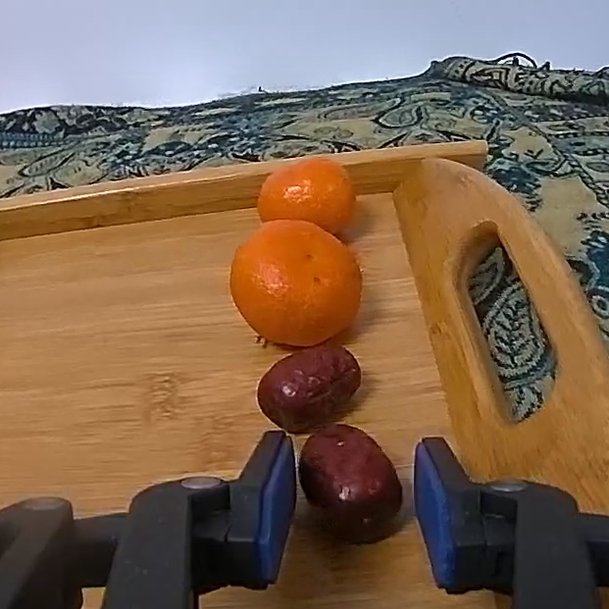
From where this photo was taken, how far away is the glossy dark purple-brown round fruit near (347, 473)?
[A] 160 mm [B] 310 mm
[A]
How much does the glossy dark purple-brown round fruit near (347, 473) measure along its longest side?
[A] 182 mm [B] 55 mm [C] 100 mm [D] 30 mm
[D]
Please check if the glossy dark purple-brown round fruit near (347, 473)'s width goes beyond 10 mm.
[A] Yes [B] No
[A]
